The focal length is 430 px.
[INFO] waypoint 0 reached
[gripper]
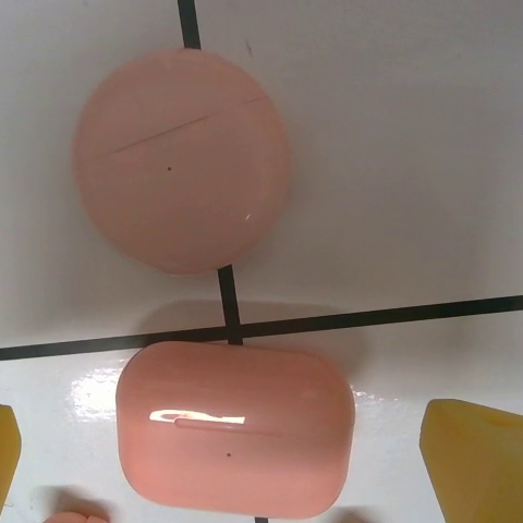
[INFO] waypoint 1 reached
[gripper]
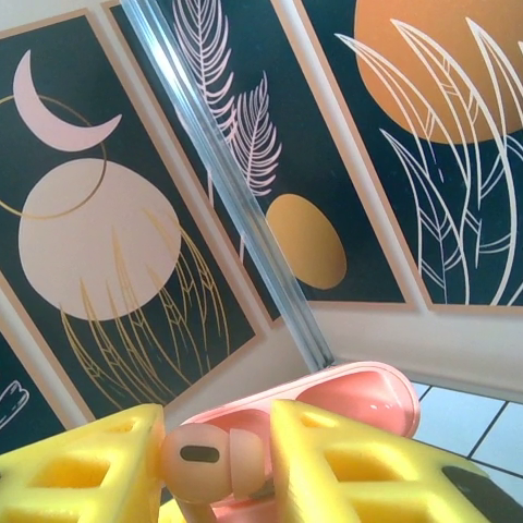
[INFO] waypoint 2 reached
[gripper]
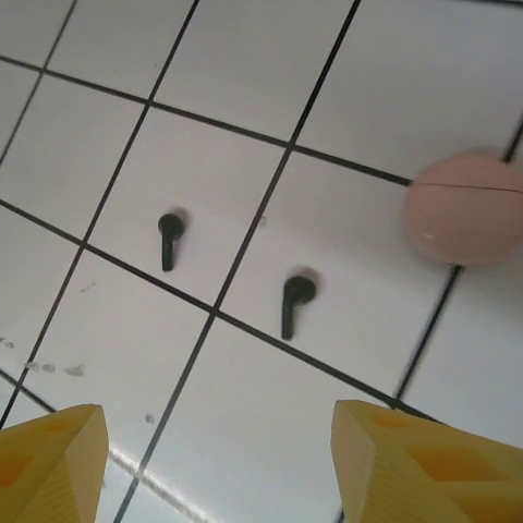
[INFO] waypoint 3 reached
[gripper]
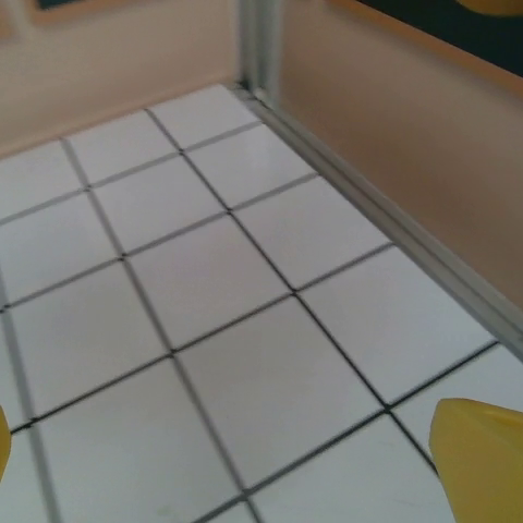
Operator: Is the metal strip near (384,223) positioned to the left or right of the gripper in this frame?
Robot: right
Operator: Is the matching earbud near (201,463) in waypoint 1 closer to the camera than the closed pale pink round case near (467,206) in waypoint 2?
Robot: yep
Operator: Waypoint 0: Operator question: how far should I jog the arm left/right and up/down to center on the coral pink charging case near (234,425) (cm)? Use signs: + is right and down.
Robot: [0.4, 0.9]
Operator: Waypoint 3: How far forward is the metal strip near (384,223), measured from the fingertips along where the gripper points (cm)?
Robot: 27.2
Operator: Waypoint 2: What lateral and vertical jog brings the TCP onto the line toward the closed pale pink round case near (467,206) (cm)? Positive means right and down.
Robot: [10.8, -1.4]
